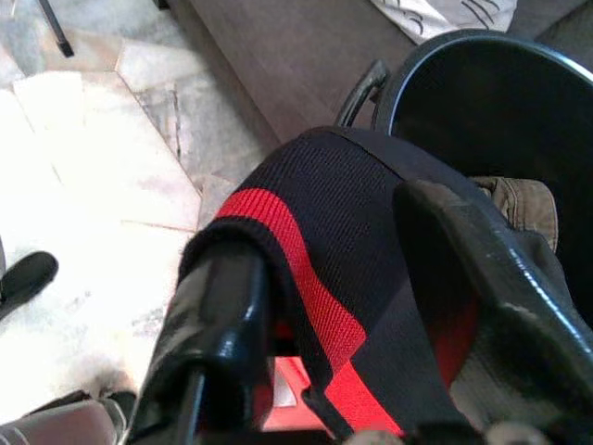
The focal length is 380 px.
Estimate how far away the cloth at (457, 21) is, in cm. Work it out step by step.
Actual size ≈ 20.7 cm
Edges: (394, 21), (510, 21)
Size in pixels = 510 − 394 = 116 px
Distance = focal length × actual size ÷ size in pixels = 380 × 20.7 ÷ 116 = 67.8 cm
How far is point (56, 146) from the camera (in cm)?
85.7
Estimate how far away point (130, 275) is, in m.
0.806
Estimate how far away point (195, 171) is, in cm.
94.9
